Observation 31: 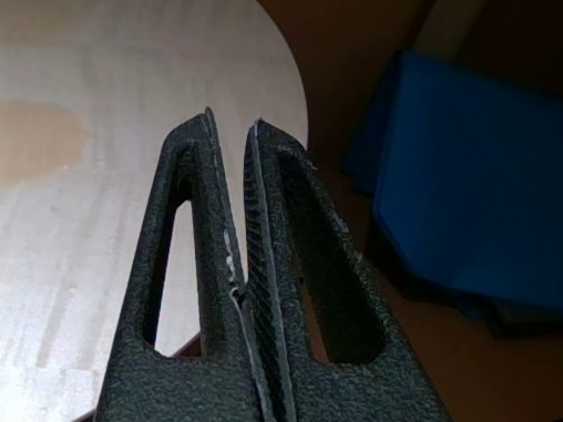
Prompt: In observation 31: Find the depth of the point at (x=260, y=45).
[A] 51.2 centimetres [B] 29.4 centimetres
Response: A

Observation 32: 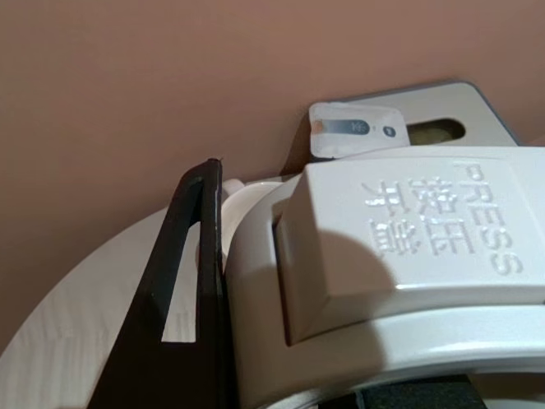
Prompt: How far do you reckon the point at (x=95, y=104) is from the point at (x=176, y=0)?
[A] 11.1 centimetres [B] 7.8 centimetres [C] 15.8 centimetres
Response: A

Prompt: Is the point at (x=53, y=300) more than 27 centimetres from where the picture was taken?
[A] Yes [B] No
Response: A

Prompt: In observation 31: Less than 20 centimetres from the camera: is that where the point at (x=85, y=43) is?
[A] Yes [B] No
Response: B

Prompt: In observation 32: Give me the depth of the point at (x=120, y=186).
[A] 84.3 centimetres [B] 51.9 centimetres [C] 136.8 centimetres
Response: B

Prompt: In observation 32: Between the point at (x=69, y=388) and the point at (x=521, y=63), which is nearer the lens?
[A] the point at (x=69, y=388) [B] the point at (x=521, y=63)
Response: A

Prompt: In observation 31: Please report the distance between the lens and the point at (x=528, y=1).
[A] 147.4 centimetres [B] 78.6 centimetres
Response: B

